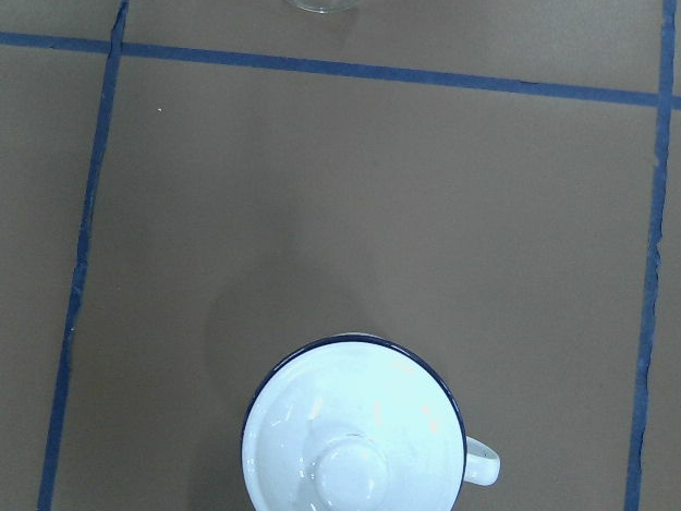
From the camera, how far is the point at (72, 111) in millimetres? A rough figure will do. Answer: 369 millimetres
In three-dimensional space, how far apart are the point at (524, 69) and the point at (72, 111) in millimetres? A rough figure will do. Answer: 326 millimetres
Is it more than 510 millimetres from the camera to the point at (555, 17)? Answer: nope
depth from camera for the point at (217, 440)
Give it in millimetres. A rough figure will do. Answer: 346 millimetres
how far the point at (555, 17) from the point at (179, 365)
Give it in millimetres. A rough figure will do. Answer: 361 millimetres
What's the depth of the point at (524, 69) in this frame in millimetres? A rough figure will do. Answer: 358 millimetres
distance from the point at (217, 337) to the point at (455, 234) in millimetres? A rough figure will do. Answer: 180 millimetres
So how far away from us is the point at (179, 365) in this picture in millimetres? A rough figure will do. Answer: 351 millimetres
